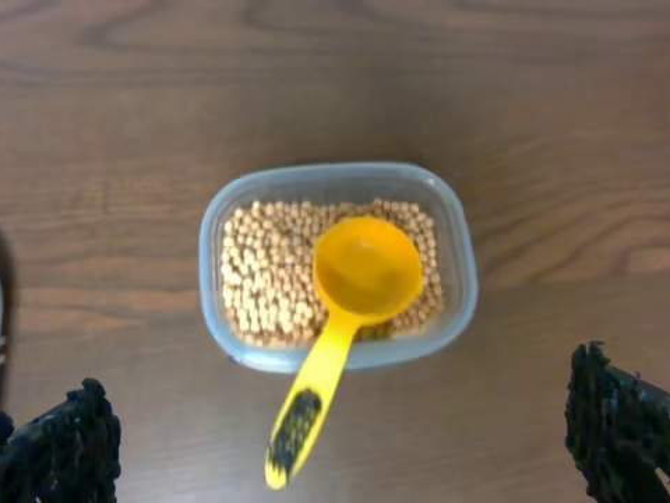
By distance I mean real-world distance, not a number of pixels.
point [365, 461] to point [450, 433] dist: 6.3 centimeters
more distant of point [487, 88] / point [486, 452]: point [487, 88]
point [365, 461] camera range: 30.7 centimeters
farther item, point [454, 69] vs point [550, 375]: point [454, 69]
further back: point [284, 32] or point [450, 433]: point [284, 32]
